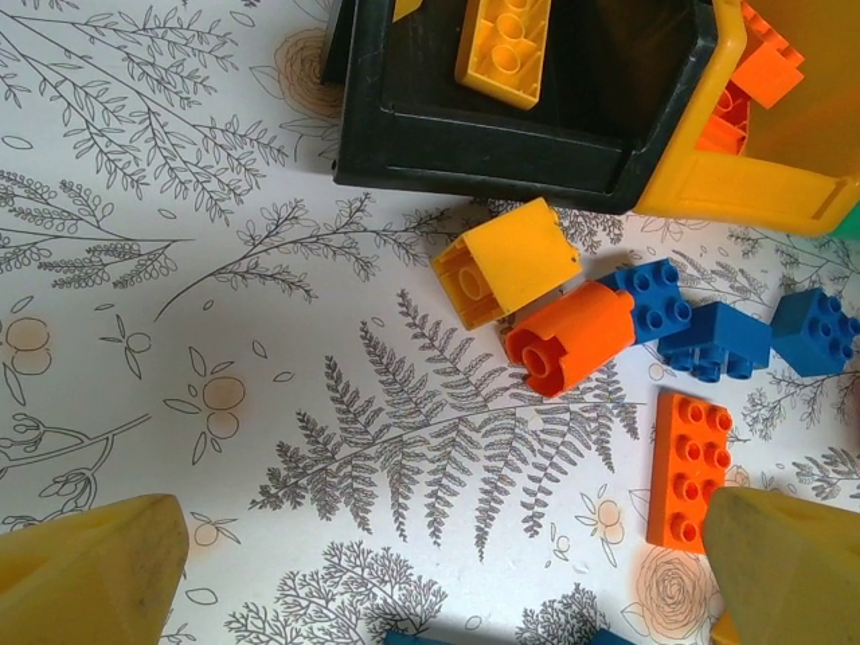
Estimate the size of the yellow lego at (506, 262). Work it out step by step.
True span ≈ 4.9 cm
Endpoints: (447, 294), (562, 233)
Span in pixels = √((562 − 447)² + (294 − 233)²) = 130 px
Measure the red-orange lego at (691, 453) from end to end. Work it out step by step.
True span ≈ 6.2 cm
Endpoints: (683, 550), (697, 399)
Span in pixels = √((697 − 683)² + (550 − 399)²) = 152 px
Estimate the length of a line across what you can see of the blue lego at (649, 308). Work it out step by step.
True span ≈ 3.1 cm
Endpoints: (635, 268), (660, 337)
Span in pixels = √((660 − 635)² + (337 − 268)²) = 73 px
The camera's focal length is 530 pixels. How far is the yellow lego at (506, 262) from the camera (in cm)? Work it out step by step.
Distance = focal length × true span / span in pixels = 530 × 4.9 / 130 = 20.0 cm
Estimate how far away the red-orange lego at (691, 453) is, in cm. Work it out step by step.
Distance = focal length × true span / span in pixels = 530 × 6.2 / 152 = 21.6 cm
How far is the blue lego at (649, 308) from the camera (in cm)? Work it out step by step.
Distance = focal length × true span / span in pixels = 530 × 3.1 / 73 = 22.5 cm
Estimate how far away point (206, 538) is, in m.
0.16
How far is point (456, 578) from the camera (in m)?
0.18
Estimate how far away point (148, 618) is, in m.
0.08
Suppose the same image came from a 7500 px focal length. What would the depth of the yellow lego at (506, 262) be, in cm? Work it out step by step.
Distance = focal length × true span / span in pixels = 7500 × 4.9 / 130 = 282.7 cm
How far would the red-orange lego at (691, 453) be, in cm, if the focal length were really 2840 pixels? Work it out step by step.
Distance = focal length × true span / span in pixels = 2840 × 6.2 / 152 = 115.8 cm
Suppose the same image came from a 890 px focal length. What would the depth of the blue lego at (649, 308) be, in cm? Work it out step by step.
Distance = focal length × true span / span in pixels = 890 × 3.1 / 73 = 37.8 cm
